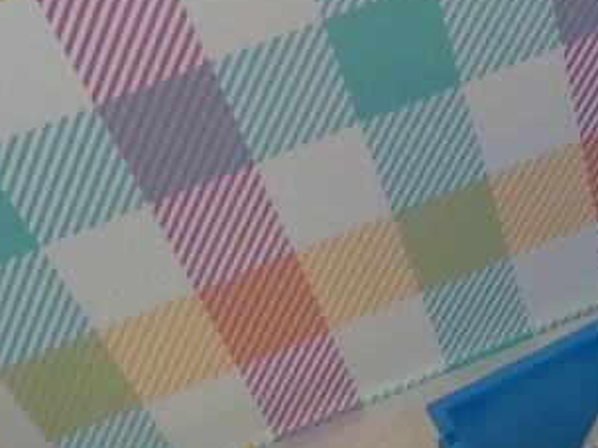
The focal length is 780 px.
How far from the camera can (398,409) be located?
2.283 ft

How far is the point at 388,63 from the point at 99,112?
0.699ft

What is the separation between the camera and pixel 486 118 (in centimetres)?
61.4

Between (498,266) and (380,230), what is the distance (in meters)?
0.119

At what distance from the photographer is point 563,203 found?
660 millimetres

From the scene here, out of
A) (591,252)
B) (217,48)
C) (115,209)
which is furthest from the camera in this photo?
(591,252)

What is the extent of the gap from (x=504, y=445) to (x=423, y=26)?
1.034 ft

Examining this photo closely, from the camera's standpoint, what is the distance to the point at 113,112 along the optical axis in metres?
0.576

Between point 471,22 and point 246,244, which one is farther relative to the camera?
point 246,244

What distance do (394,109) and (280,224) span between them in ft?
0.431

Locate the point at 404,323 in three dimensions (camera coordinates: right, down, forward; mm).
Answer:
(96, 90, 695)

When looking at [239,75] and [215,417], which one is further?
[215,417]

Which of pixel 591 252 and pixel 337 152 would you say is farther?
pixel 591 252

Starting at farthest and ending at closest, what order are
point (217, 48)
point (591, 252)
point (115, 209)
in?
point (591, 252), point (115, 209), point (217, 48)

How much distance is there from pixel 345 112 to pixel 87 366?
0.988 ft

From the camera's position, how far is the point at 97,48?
1.814 feet

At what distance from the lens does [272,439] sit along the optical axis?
28.91 inches

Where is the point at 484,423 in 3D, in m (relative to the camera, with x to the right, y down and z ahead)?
(0.130, 0.140, 0.532)

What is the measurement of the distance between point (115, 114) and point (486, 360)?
398 mm

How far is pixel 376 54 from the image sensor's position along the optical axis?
1.896 ft

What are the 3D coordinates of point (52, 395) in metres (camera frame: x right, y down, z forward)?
(-0.203, 0.143, 0.681)

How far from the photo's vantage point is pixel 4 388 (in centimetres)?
67.1

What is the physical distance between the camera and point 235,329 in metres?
0.674
